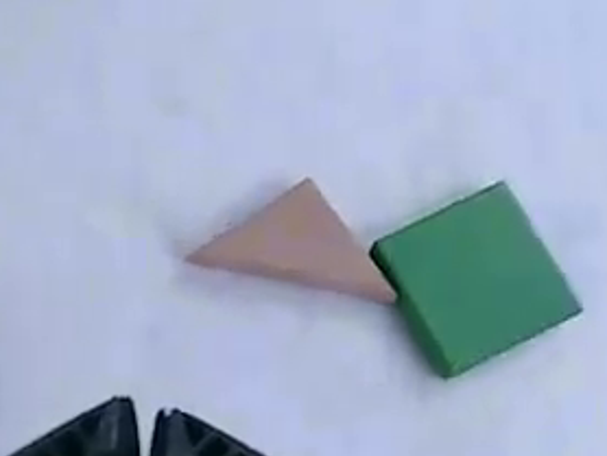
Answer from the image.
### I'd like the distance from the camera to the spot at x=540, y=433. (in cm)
About 22.8 cm.

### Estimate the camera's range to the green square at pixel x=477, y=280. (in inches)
About 8.9 in.

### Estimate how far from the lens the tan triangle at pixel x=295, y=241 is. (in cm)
About 22.4 cm.

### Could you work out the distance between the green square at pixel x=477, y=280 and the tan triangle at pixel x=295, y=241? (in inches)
About 1.6 in.

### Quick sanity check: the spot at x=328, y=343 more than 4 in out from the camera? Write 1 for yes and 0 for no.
1

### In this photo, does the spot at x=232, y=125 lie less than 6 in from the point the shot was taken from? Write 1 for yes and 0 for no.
0

